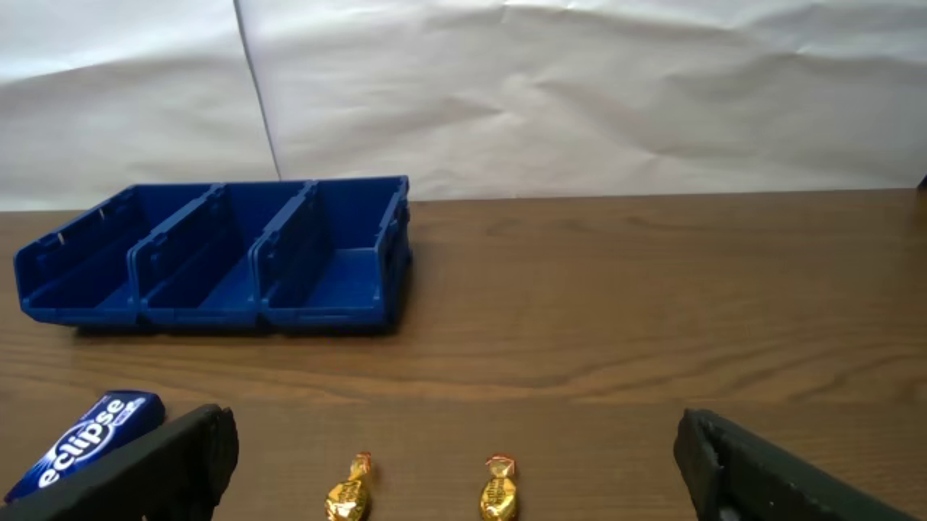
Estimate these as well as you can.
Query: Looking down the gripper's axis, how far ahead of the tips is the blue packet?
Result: Around 5.3 inches
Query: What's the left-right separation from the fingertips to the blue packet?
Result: Left 8.3 inches
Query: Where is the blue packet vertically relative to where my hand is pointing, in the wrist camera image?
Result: Down 5.8 inches
